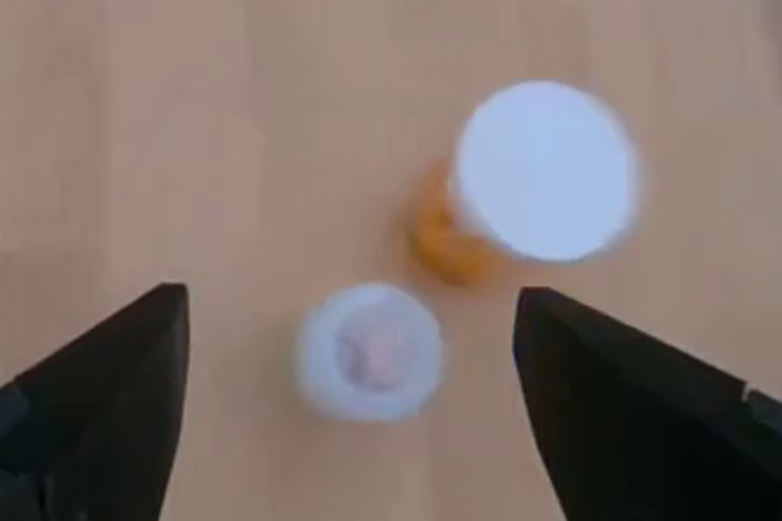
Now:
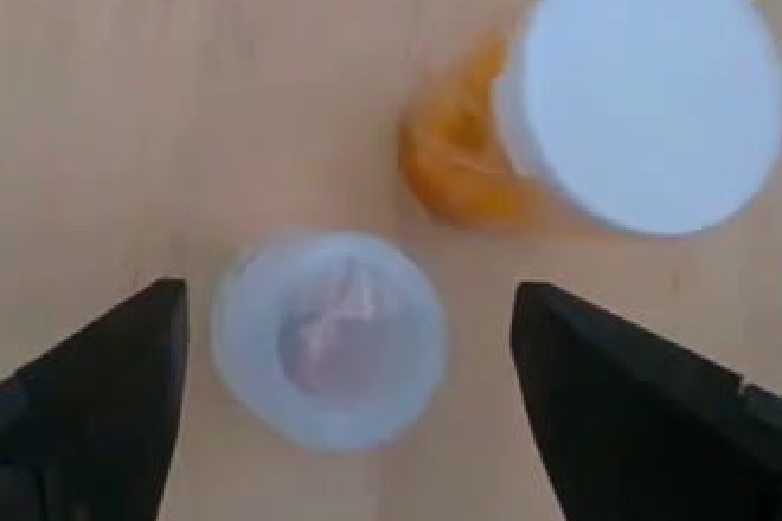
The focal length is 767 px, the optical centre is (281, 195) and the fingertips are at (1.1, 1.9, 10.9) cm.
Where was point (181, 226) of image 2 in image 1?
[260, 306]
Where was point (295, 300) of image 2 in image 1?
[344, 329]
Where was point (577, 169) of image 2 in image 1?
[504, 226]
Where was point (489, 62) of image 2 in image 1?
[445, 168]
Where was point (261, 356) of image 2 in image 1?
[329, 366]
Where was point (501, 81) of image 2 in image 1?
[449, 179]
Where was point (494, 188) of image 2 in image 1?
[465, 248]
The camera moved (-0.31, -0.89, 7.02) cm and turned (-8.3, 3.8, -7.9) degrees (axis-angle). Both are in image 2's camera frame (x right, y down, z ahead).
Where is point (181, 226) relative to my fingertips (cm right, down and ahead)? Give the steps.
Match in image 1: (260, 306)
Lens distortion: small
Without the rotation = (260, 306) rotated by (8.3, -3.8, 7.9) degrees = (202, 187)
Shift in y = 187 − 226 = -39 px
Pixels from centre = 187 − 195 = -8 px
Depth = (focal length × move down − pixels from centre × move ahead) / shift = (767 × (-0.89) − (-8) × 7.02) / (-39) = (-682.63 − (-56.16)) / (-39) = -626.47 / (-39) = 16.1 cm
Right of the camera = (x − centre x) × depth / focal length = (181 − 281) × 16.1 / 767 = -2.1 cm
Down from the camera = (y − centre y) × depth / focal length = (226 − 195) × 16.1 / 767 = 0.7 cm
From the fingertips = (right, down, depth) − fingertips = (-2.1, 0.7, 16.1) − (1.1, 1.9, 10.9) = (-3.2, -1.2, 5.2) cm
Between the fingers? no
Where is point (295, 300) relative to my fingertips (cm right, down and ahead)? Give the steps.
Match in image 1: (344, 329)
Lens distortion: small
Without the rotation = (344, 329) rotated by (8.3, -3.8, 7.9) degrees = (281, 220)
Shift in y = 220 − 300 = -80 px
Pixels from centre = 220 − 195 = 25 px
Depth = (focal length × move down − pixels from centre × move ahead) / shift = (767 × (-0.89) − 25 × 7.02) / (-80) = (-682.63 − 175.5) / (-80) = -858.13 / (-80) = 10.7 cm
Right of the camera = (x − centre x) × depth / focal length = (295 − 281) × 10.7 / 767 = 0.2 cm
Down from the camera = (y − centre y) × depth / focal length = (300 − 195) × 10.7 / 767 = 1.5 cm
From the fingertips = (right, down, depth) − fingertips = (0.2, 1.5, 10.7) − (1.1, 1.9, 10.9) = (-0.9, -0.4, -0.2) cm
Between the fingers? yes
